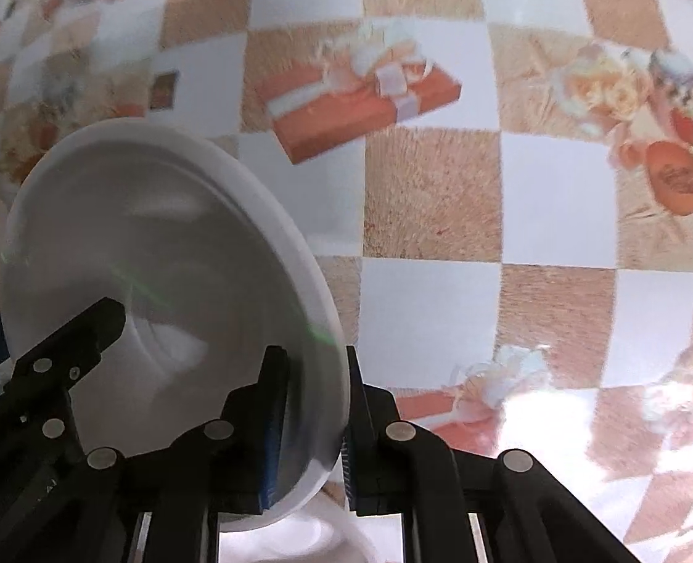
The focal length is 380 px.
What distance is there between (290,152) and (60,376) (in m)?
0.140

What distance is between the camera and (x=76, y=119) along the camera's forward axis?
0.196m

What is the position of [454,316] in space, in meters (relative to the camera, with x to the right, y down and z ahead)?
(0.049, 0.016, 0.169)

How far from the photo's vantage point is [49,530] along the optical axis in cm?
4.0

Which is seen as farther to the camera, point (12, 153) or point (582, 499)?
point (12, 153)

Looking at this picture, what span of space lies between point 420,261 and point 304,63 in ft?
0.374

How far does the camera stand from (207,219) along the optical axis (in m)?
0.114

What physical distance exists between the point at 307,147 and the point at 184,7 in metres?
0.134

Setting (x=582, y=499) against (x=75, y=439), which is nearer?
(x=75, y=439)

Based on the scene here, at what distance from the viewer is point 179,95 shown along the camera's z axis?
18.2 cm

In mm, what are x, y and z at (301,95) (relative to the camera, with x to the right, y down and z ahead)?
(-21, -91, 171)

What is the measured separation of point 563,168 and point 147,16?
0.265 m

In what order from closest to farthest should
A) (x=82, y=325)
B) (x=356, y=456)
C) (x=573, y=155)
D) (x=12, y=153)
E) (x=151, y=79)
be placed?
(x=356, y=456) → (x=82, y=325) → (x=573, y=155) → (x=151, y=79) → (x=12, y=153)

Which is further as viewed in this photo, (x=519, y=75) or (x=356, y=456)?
(x=519, y=75)

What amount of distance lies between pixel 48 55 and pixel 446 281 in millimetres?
342

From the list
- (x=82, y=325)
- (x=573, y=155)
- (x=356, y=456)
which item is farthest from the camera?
(x=573, y=155)

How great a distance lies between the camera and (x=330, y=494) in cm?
18.8

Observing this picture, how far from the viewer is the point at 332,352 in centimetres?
8.2

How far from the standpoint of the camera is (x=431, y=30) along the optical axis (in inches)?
6.20

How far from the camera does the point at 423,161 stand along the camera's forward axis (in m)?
0.166

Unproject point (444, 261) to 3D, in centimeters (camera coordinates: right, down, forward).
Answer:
(4.4, -0.8, 16.8)

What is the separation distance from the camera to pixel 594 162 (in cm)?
15.1

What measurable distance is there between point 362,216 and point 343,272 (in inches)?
1.08
